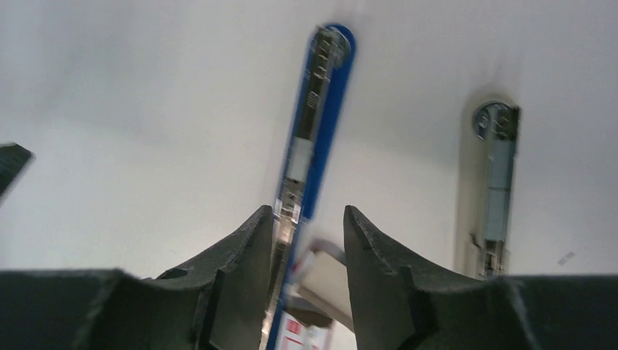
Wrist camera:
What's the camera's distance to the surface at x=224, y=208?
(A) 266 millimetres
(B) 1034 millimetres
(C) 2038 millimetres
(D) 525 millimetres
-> (A) 266 millimetres
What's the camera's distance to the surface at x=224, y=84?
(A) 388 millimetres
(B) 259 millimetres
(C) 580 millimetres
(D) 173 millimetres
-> (B) 259 millimetres
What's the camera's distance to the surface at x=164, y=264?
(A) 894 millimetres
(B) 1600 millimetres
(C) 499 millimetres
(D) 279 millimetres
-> (D) 279 millimetres
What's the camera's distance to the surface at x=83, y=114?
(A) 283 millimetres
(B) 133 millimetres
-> (A) 283 millimetres
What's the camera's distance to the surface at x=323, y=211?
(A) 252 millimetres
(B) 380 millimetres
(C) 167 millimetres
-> (A) 252 millimetres
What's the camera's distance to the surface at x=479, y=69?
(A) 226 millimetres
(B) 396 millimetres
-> (A) 226 millimetres
